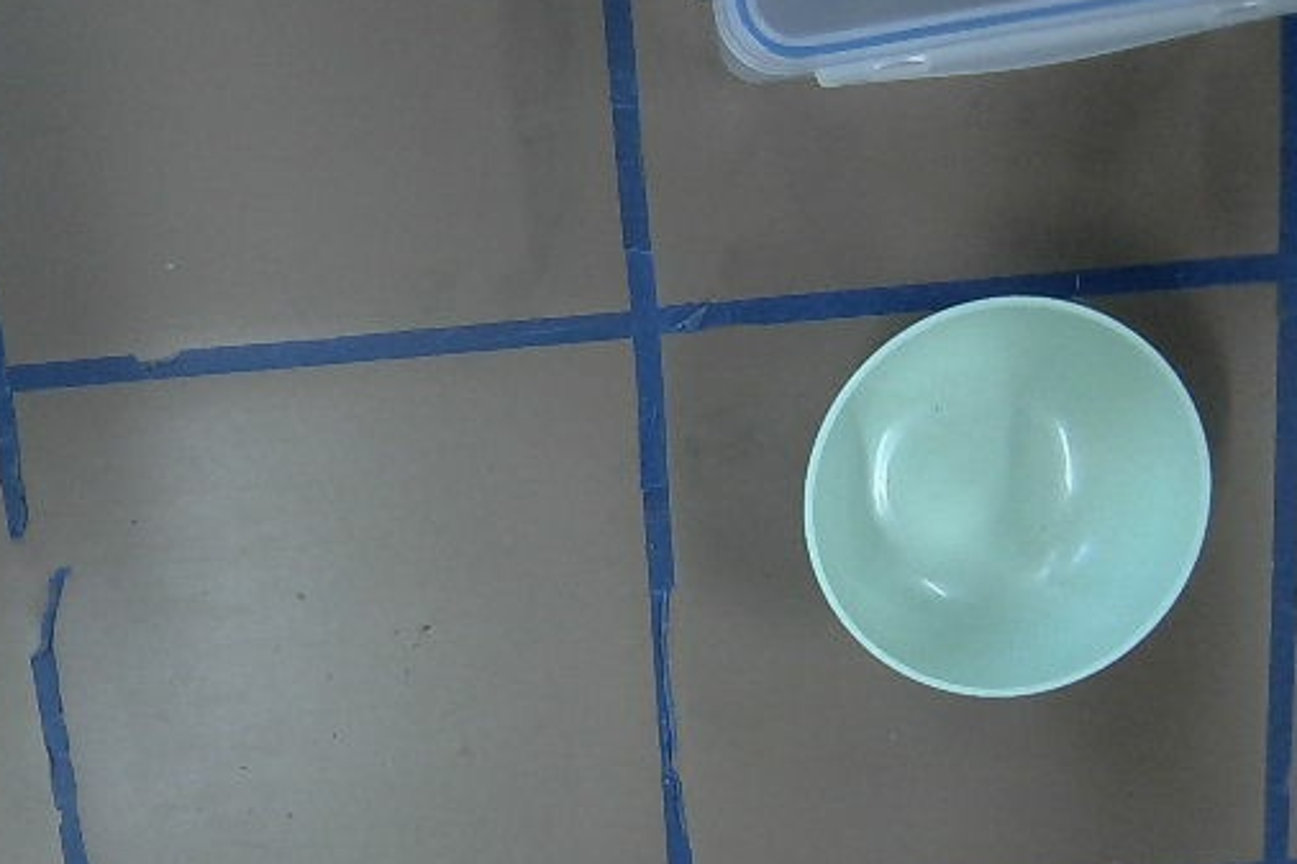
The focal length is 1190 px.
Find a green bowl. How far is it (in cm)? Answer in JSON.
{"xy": [1008, 470], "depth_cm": 44.6}
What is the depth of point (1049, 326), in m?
0.400
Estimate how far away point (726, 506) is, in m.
0.456
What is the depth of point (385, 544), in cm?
46.0
